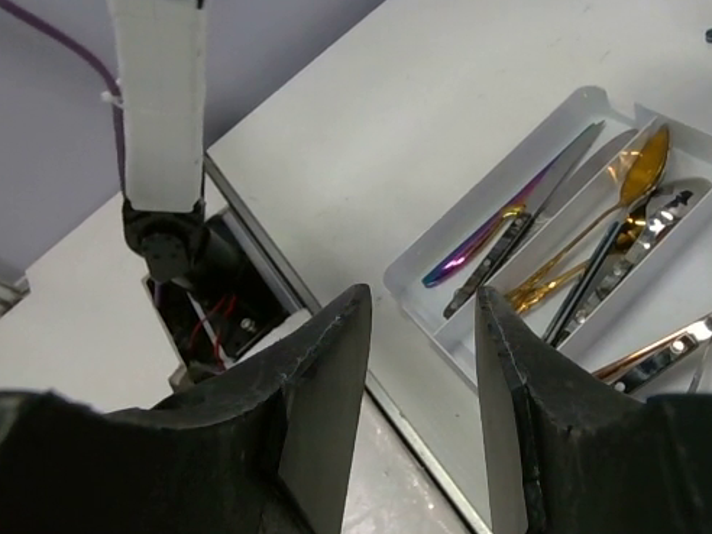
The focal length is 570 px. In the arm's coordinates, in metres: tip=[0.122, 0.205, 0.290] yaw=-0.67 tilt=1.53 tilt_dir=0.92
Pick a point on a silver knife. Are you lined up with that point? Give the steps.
Silver knife: pixel (540, 197)
Going straight down, the gripper lands at: (609, 507)
Gap right in the picture ≈ -0.016 m
Gap up in the picture ≈ 0.251 m
Picture right, in the arm's axes = (cos(yaw), sin(yaw)) = (cos(-0.67), sin(-0.67)) = (0.784, -0.621)
Picture up, in the arm's axes = (-sin(yaw), cos(yaw)) = (0.621, 0.784)
Move = gap right × picture right + gap up × picture up = -0.016 × (0.784, -0.621) + 0.251 × (0.621, 0.784) = (0.143, 0.207) m
Goal = tip + move = (0.122, 0.205) + (0.143, 0.207) = (0.265, 0.412) m
Length of the move = √(0.143² + 0.207²) = 0.252 m
Lined up (within 0.02 m)? 0.252 ≥ 0.02, so no
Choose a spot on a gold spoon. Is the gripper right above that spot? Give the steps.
Gold spoon: pixel (643, 175)
Going straight down, the gripper lands at: (609, 507)
Gap right in the picture ≈ 0.070 m
Gap up in the picture ≈ 0.232 m
Picture right, in the arm's axes = (cos(yaw), sin(yaw)) = (cos(-0.67), sin(-0.67)) = (0.784, -0.621)
Picture up, in the arm's axes = (-sin(yaw), cos(yaw)) = (0.621, 0.784)
Move = gap right × picture right + gap up × picture up = 0.070 × (0.784, -0.621) + 0.232 × (0.621, 0.784) = (0.199, 0.138) m
Goal = tip + move = (0.122, 0.205) + (0.199, 0.138) = (0.321, 0.343) m
Length of the move = √(0.199² + 0.138²) = 0.242 m
Lined up (within 0.02 m)? 0.242 ≥ 0.02, so no
